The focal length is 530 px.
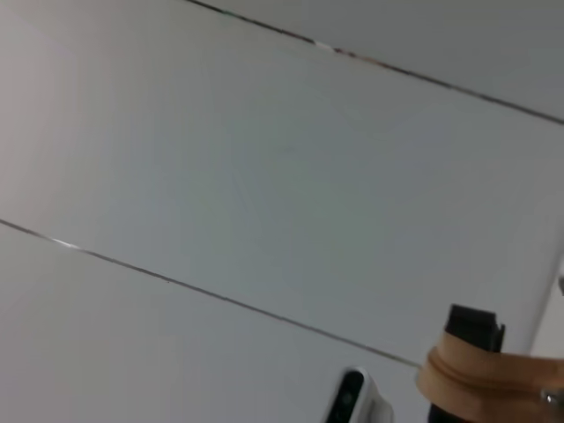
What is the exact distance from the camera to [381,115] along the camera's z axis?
2.659 feet

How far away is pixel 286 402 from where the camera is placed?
77.7 cm

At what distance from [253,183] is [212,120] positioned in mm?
117

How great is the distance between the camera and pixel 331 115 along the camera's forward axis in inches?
32.02

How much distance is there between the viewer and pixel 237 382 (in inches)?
30.76

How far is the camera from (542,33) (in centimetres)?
67.9

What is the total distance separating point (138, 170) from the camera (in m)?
0.817

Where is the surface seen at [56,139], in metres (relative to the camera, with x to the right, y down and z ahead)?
(-0.355, -0.112, 0.826)

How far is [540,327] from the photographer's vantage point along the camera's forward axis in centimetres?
75.3

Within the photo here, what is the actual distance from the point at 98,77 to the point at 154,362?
1.458 ft

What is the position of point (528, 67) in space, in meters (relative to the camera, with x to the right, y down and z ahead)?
(0.321, -0.195, 0.721)

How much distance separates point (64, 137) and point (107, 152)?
0.227 ft

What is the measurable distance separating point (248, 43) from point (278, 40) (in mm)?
48

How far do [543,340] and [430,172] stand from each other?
278 mm

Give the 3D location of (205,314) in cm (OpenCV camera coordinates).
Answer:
(-12.2, 15.0, 79.2)

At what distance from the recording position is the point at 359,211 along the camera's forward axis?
79.7 centimetres

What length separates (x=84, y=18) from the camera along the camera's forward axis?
0.846 metres

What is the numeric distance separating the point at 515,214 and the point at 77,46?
71.3 centimetres
